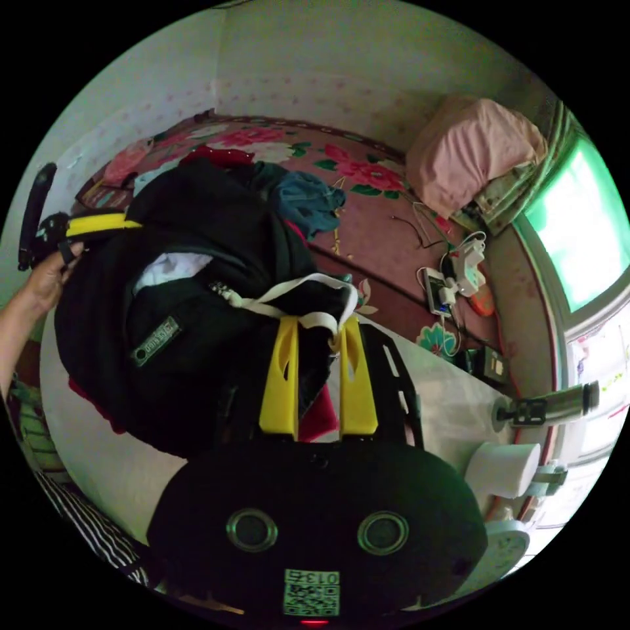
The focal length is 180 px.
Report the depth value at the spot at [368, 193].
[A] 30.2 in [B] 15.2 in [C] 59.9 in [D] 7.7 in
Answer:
A
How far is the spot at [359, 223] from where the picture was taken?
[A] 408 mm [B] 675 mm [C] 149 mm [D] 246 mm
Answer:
B
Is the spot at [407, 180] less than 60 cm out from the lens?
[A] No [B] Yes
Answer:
A
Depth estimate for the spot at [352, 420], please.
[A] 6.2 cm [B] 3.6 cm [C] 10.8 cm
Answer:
A
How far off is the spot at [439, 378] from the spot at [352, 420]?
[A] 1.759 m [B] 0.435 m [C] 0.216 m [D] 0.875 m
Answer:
B
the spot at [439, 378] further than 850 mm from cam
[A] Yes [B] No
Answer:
B
